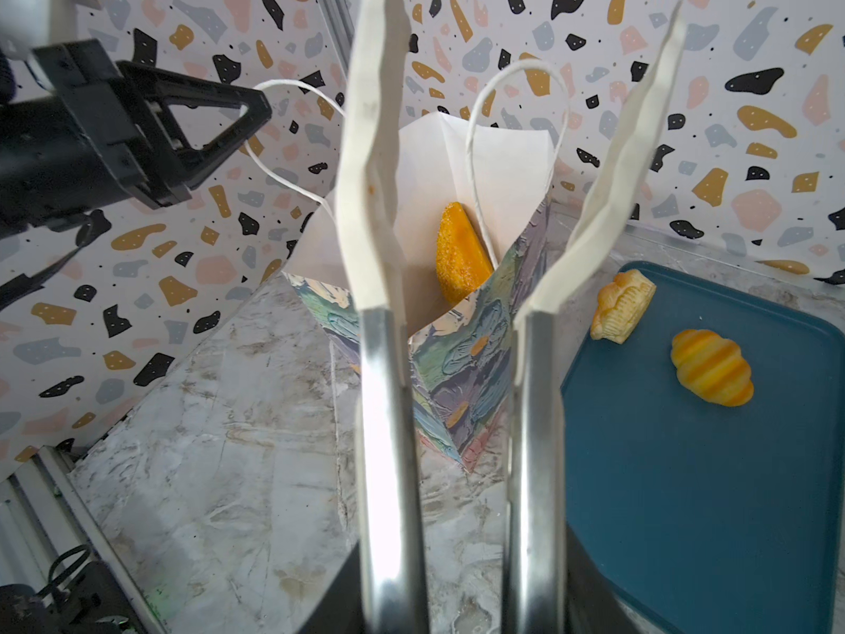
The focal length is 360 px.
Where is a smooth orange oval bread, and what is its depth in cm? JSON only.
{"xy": [713, 368], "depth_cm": 37.9}
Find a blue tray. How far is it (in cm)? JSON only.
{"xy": [705, 490], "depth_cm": 36.0}
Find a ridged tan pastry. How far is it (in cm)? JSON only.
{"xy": [625, 296], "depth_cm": 40.7}
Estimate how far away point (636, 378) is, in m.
0.43
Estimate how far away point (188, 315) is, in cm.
60.2
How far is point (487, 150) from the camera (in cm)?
32.1
